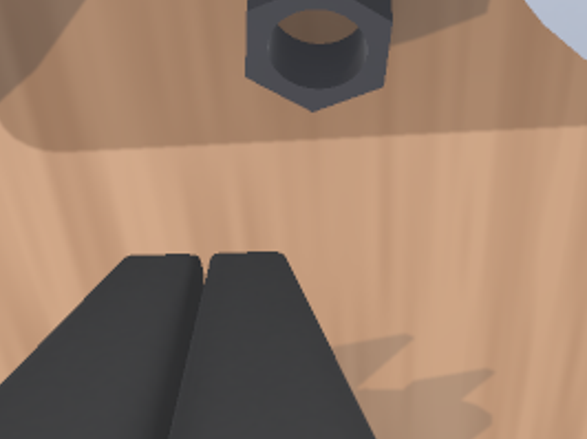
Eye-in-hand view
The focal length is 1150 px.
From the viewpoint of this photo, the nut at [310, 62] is 11.0 centimetres away.
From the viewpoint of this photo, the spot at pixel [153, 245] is 13.4 centimetres away.
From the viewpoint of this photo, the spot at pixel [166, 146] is 12.3 centimetres away.
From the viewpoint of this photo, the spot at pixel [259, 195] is 12.8 centimetres away.
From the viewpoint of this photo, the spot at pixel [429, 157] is 12.3 centimetres away.
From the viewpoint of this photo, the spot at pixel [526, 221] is 13.0 centimetres away.
